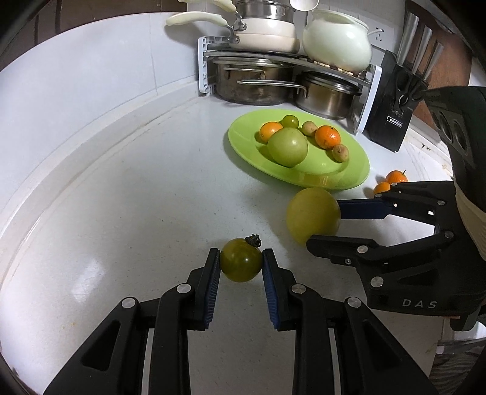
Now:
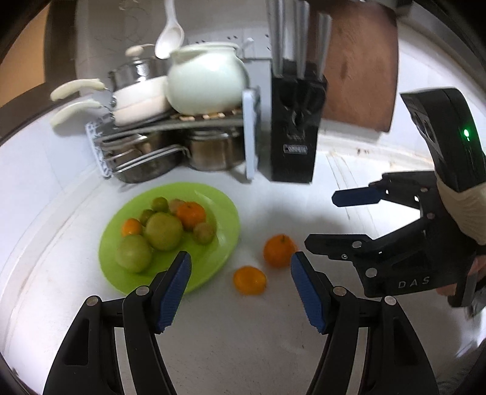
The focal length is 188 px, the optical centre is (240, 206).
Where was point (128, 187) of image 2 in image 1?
[233, 105]
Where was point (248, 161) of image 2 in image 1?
[364, 116]
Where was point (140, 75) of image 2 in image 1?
[271, 14]
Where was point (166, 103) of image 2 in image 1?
[295, 46]
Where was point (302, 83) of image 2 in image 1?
[415, 77]
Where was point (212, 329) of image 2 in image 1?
[359, 229]
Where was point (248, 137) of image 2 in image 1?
[370, 99]
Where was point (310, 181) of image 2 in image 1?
[396, 151]
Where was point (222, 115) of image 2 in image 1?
[350, 73]
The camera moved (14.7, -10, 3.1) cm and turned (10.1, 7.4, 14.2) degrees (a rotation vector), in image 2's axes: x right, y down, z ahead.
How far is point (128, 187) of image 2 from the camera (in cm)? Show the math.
In image 1: (233, 105)
Lens distortion: too large to triangulate
Depth by eye ≈ 38.1 cm
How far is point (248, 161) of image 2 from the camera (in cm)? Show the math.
In image 1: (364, 116)
Lens distortion: too large to triangulate
Depth by eye ≈ 31.4 cm
